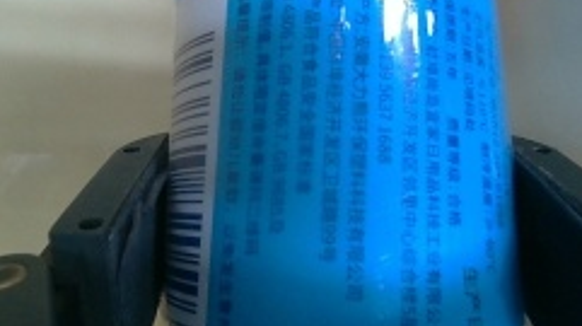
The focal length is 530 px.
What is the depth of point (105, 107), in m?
0.213
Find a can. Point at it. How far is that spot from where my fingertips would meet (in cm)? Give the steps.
Where the fingertips would meet: pixel (322, 172), depth ~ 11.4 cm
Can: pixel (334, 148), depth ~ 6.9 cm
Forward = object depth - fingertip depth = 6.9 - 11.4 = -4.5 cm
Right of the fingertips ~ -0.2 cm
Down from the fingertips ~ -0.6 cm
Straight-line distance = sqrt(forward**2 + right**2 + down**2) = sqrt((-4.5)**2 + (-0.2)**2 + (-0.6)**2) = 4.5 cm
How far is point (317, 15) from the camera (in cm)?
7.2
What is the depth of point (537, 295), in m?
0.083
